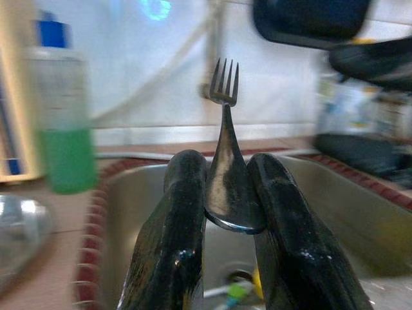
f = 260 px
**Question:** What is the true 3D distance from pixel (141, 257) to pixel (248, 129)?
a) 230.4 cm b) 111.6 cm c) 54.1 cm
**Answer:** c

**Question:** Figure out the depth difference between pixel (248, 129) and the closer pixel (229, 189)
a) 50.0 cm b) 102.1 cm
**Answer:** a

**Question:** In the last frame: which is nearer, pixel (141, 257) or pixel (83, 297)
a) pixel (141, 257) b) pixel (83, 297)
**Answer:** a

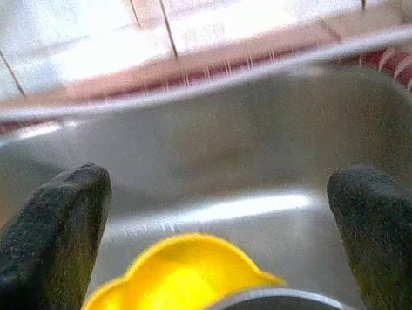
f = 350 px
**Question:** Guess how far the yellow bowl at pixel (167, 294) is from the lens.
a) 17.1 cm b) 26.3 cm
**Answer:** b

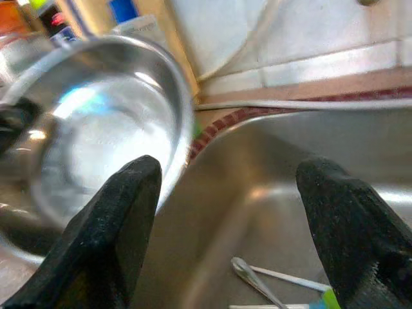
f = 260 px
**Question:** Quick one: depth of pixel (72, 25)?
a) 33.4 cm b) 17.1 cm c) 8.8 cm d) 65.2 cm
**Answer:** a

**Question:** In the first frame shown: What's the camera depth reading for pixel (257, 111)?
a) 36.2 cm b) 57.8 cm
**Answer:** b

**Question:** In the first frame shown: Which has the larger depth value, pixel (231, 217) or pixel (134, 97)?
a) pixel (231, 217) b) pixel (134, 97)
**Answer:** b

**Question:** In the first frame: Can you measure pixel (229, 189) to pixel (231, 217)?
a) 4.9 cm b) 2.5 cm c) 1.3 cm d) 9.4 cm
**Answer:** c

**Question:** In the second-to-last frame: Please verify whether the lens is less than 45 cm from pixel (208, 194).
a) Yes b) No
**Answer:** a

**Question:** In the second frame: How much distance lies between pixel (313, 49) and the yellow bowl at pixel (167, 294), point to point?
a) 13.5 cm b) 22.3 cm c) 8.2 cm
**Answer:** b

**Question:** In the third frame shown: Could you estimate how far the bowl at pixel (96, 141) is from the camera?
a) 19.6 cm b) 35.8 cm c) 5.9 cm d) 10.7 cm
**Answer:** a

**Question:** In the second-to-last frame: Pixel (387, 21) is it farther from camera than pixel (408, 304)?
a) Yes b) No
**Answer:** a

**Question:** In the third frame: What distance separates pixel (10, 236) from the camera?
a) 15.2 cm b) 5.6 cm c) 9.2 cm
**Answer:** a

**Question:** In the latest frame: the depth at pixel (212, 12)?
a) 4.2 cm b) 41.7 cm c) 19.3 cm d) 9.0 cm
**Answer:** b

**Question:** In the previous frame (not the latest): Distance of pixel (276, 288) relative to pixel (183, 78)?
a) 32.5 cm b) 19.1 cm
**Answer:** b

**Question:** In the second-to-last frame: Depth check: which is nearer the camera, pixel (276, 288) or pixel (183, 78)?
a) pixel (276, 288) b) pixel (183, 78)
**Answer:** a

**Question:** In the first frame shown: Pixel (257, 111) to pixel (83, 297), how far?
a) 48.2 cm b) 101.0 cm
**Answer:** a

